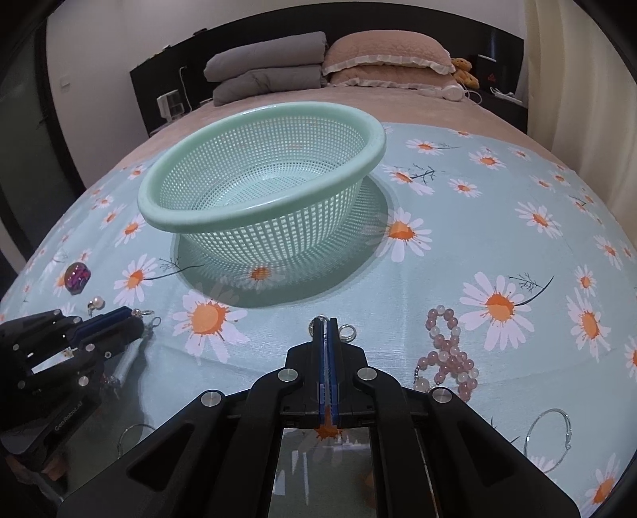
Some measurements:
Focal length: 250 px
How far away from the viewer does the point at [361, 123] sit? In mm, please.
184mm.
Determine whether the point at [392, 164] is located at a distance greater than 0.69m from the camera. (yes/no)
No.
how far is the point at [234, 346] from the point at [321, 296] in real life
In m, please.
0.066m.
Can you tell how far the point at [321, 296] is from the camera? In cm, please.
16.2cm.
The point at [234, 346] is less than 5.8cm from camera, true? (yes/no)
No.
